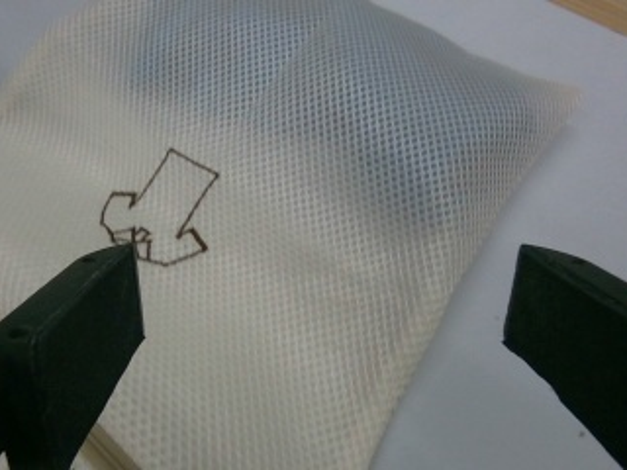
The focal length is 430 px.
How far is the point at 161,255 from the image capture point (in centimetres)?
20.8

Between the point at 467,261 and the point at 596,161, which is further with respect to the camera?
the point at 596,161

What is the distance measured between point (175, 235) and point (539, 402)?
188mm

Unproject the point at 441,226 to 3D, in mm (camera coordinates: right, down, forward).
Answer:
(61, -4, 210)

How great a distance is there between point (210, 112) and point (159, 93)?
0.034 m

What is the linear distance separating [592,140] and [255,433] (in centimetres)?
26.1

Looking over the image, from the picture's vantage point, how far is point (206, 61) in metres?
0.240

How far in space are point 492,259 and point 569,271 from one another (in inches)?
5.92

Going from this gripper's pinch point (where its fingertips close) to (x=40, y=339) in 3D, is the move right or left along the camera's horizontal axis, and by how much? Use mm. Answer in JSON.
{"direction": "left", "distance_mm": 41}

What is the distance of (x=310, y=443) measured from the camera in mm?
178

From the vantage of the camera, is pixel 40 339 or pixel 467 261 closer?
pixel 40 339

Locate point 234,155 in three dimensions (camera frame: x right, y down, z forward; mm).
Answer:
(-43, -43, 228)

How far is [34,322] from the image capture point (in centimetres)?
6.2

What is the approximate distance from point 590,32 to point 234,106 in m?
0.274

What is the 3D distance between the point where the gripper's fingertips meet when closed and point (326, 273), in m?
0.098

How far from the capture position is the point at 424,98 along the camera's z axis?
0.226 metres

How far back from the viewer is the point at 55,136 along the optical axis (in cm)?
23.3

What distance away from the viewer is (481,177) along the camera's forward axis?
0.728ft

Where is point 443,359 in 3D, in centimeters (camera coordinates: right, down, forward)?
(6.0, 5.8, 20.1)

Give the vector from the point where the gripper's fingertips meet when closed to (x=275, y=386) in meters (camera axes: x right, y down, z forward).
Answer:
(-0.018, 0.060, 0.073)

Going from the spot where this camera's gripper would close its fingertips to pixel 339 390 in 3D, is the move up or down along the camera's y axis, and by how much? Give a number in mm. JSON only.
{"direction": "down", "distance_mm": 62}

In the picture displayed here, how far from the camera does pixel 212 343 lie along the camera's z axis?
0.627ft

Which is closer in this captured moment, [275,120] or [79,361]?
[79,361]

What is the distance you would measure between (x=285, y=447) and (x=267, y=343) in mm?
44

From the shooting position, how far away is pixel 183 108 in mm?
237

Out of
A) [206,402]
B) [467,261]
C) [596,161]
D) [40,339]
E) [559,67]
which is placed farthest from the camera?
[559,67]

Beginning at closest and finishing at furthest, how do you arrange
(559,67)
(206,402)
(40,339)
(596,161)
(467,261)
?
1. (40,339)
2. (206,402)
3. (467,261)
4. (596,161)
5. (559,67)
